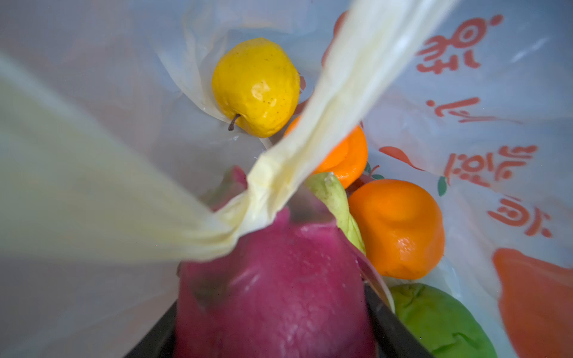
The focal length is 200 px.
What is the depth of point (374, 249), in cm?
14.9
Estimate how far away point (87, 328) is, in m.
0.168
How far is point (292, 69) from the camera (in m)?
0.169
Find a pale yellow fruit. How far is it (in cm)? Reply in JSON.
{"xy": [255, 82], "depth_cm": 15.2}
